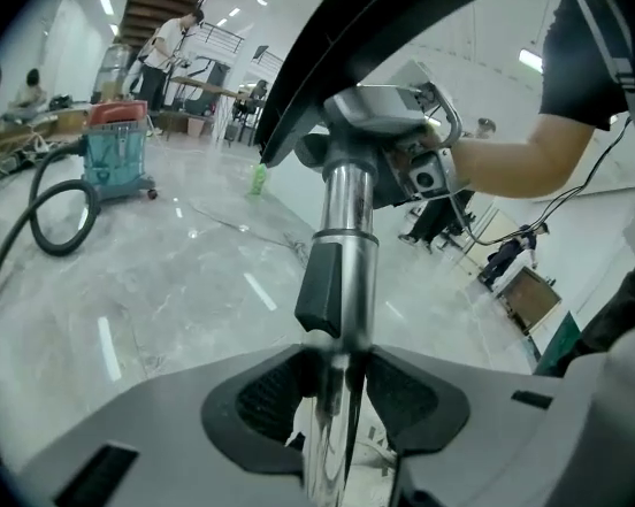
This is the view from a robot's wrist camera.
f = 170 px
lens-to-vacuum wand at [345, 219] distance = 10.6 centimetres.
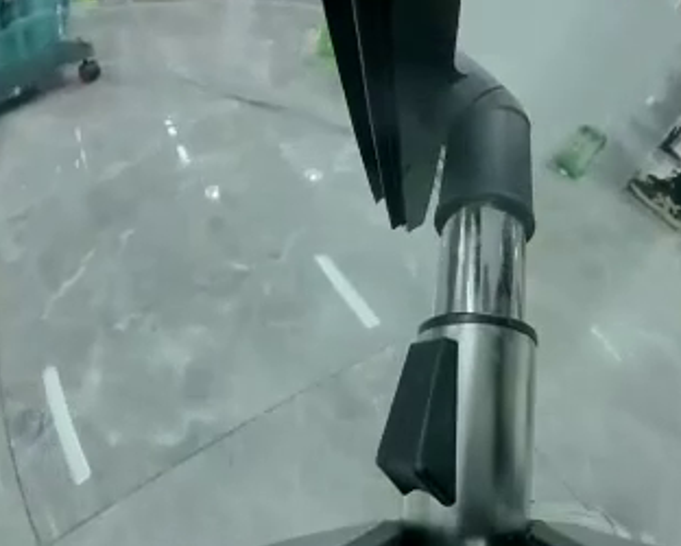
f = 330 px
lens-to-spot at [625, 523] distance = 19.0 centimetres.
